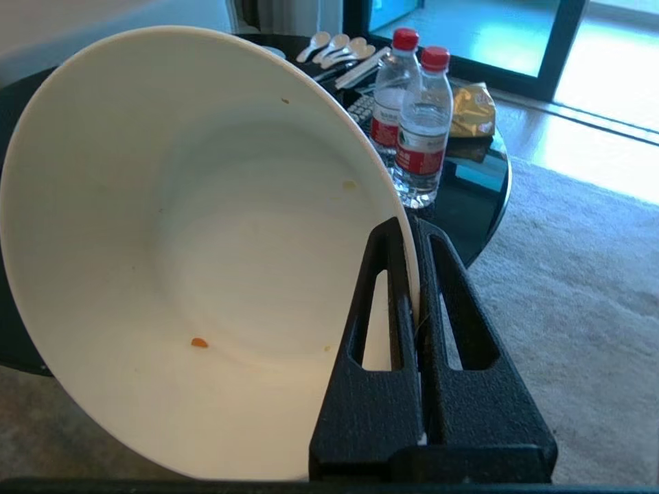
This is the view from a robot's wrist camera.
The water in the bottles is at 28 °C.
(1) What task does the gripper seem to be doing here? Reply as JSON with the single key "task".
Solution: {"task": "holding a used white bowl by its rim, possibly to clear it away"}
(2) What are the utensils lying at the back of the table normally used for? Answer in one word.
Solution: Eating
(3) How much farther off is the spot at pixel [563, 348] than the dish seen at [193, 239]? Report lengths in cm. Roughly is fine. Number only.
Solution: 76
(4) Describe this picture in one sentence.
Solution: A black gripper holds a large white bowl by its edge in front of a dark round table with two water bottles, some white spoons and a gold packet, with a light carpet and a glass door behind.
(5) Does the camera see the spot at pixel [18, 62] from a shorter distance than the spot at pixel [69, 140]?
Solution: no
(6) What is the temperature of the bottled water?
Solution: It is 28 °C.
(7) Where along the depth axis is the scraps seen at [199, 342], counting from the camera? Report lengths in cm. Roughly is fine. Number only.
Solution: 17
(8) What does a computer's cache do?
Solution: It keeps recently or often used data close at hand so it can be reached faster.
